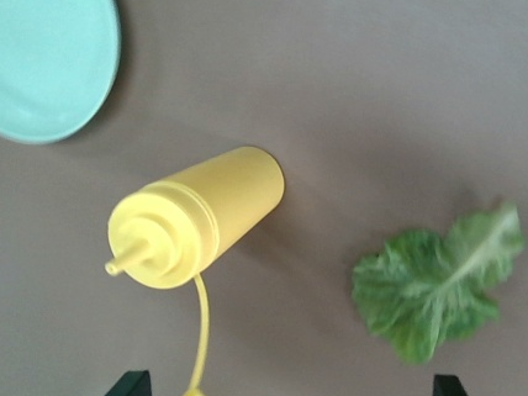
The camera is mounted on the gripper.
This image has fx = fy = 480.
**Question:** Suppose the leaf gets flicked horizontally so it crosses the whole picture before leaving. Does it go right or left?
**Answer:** Left

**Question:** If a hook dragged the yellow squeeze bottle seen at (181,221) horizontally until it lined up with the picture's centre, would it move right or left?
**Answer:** Right

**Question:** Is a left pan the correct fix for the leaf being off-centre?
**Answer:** No

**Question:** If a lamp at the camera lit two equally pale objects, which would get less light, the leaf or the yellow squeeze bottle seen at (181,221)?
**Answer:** The leaf

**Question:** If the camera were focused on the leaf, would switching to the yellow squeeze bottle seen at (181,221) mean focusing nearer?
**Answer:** Yes

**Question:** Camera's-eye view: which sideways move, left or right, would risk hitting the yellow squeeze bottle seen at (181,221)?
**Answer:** Left

